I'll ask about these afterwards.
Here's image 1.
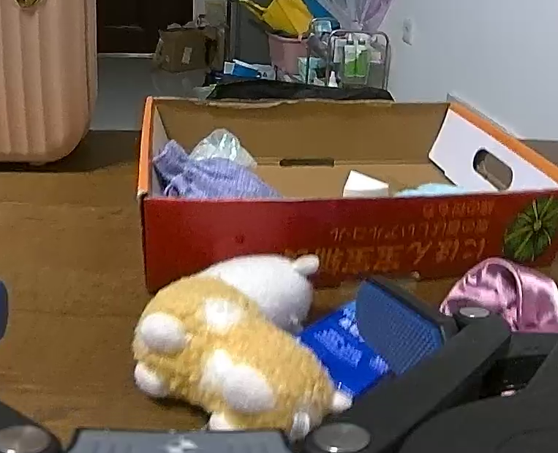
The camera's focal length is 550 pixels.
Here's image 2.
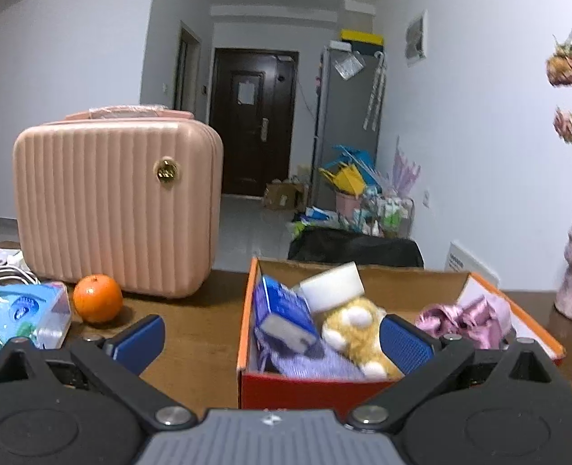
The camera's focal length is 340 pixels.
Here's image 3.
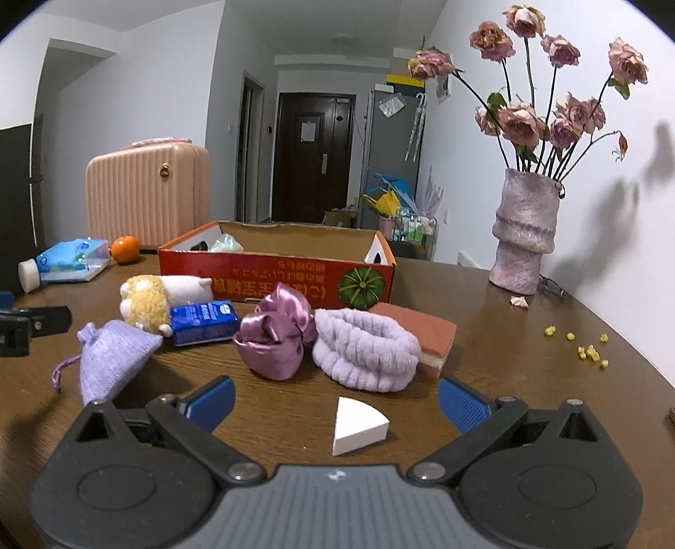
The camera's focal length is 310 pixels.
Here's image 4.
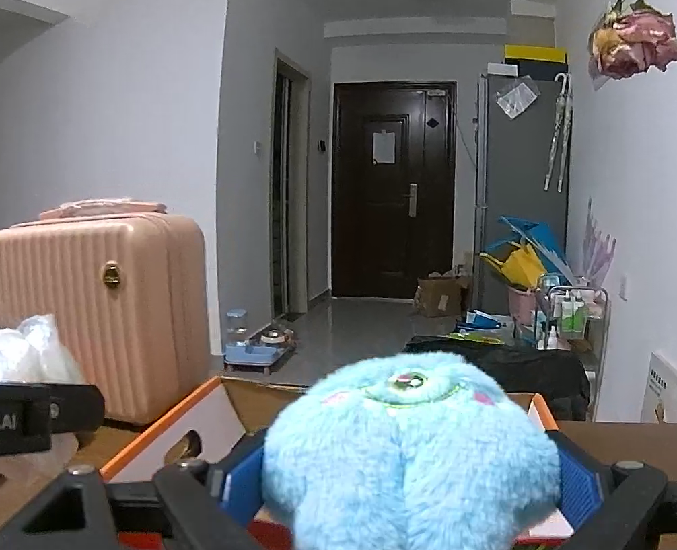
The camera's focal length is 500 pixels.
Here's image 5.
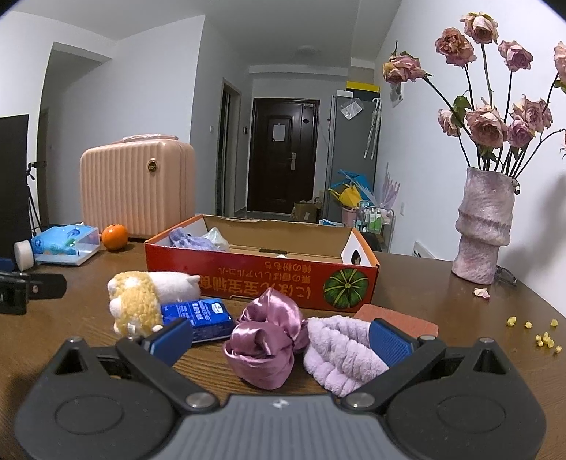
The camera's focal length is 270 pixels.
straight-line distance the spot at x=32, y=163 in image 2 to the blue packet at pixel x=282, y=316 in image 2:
38.9 cm
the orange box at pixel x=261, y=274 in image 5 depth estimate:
34.8 cm
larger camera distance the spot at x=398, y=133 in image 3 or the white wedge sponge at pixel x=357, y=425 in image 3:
the spot at x=398, y=133 in image 3
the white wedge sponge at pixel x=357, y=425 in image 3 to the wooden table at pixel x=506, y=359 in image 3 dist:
22.9 cm
